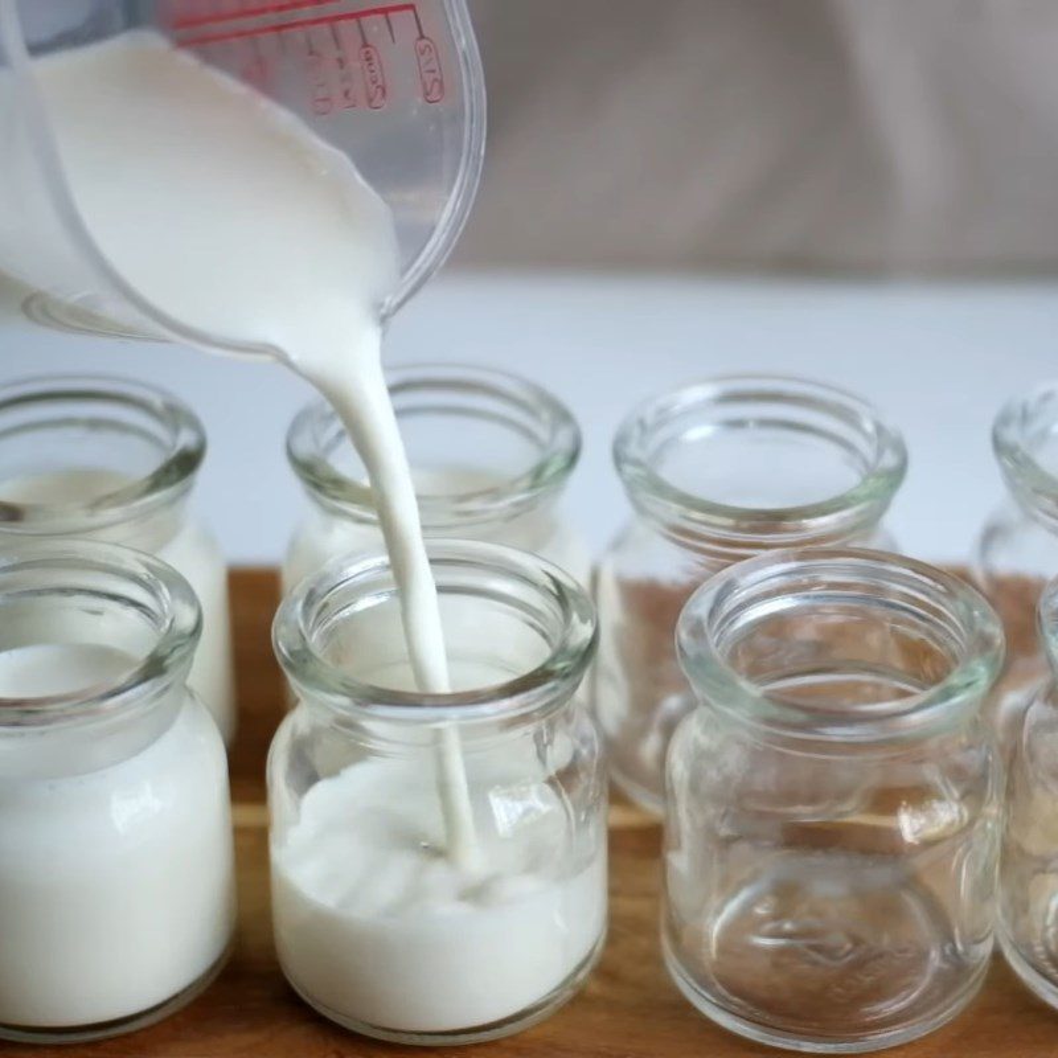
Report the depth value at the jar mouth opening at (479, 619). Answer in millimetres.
539 millimetres.
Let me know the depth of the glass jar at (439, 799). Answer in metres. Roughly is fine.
0.51 metres.
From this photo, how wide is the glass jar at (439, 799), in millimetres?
58 millimetres.
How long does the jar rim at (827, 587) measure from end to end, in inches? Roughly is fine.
2 inches.
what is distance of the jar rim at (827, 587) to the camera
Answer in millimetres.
527 millimetres.
